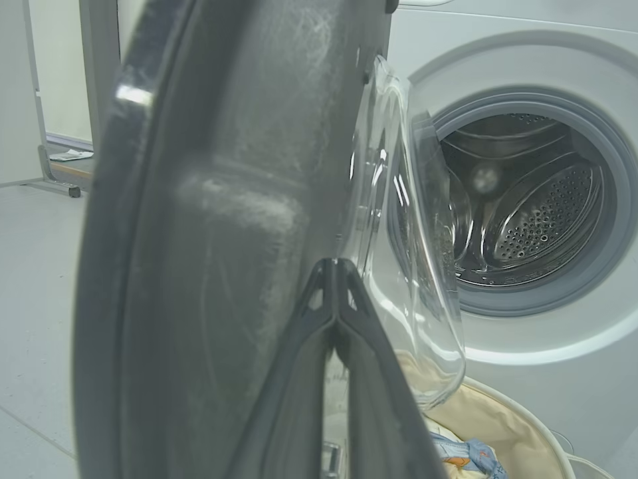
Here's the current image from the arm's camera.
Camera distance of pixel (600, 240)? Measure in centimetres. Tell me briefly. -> Looking through the camera, pixel (600, 240) is about 41.4 cm away.
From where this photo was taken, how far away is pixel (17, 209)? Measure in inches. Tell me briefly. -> Looking through the camera, pixel (17, 209) is about 55.1 in away.
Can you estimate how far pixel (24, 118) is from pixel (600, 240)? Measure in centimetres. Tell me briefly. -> Between pixel (600, 240) and pixel (24, 118), the distance is 192.0 cm.
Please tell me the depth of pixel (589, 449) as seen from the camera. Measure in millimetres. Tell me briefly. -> The range from the camera to pixel (589, 449) is 495 mm.
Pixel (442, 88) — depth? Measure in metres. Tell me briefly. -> Measured from the camera, pixel (442, 88) is 0.425 m away.
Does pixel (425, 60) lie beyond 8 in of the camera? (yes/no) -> Yes.
